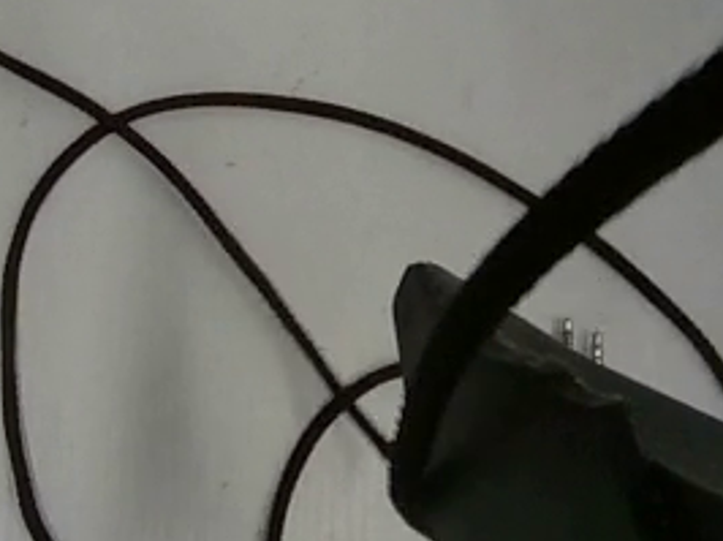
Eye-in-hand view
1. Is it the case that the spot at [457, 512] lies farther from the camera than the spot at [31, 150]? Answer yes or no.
No
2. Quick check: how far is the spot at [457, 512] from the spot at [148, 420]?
Roughly 7.7 inches.
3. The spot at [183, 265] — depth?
I'd estimate 12.6 inches.
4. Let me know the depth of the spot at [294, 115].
It's roughly 13.1 inches from the lens.
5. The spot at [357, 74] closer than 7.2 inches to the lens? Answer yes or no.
No
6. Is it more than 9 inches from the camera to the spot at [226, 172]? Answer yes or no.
Yes
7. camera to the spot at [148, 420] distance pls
About 12.3 inches.
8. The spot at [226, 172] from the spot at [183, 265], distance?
Roughly 1.3 inches in a straight line.
